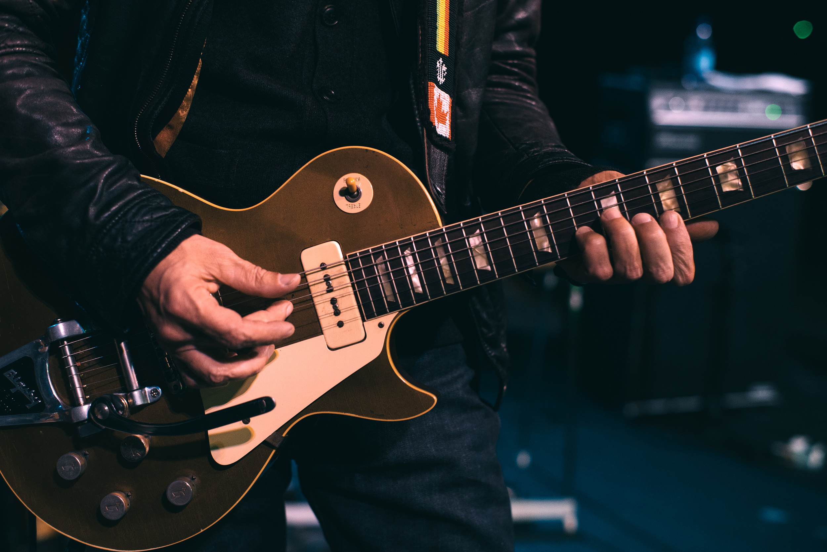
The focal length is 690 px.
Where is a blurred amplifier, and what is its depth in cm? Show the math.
Location: (683, 118)
Edge pixels: (600, 125), (805, 110)
Size in pixels = sqrt((805 - 600)**2 + (125 - 110)**2) = 206 px
Real size ~ 50.7 cm
Depth = focal length * real size / size in pixels = 690 * 50.7 / 206 = 169.8 cm
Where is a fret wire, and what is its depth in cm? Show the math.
Location: (437, 263)
Edge pixels: (428, 232), (446, 294)
Size in pixels = sqrt((446 - 428)**2 + (294 - 232)**2) = 65 px
Real size ~ 5.5 cm
Depth = focal length * real size / size in pixels = 690 * 5.5 / 65 = 58.4 cm
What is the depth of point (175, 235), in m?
0.514
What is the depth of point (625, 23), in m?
2.226
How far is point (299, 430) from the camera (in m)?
0.603
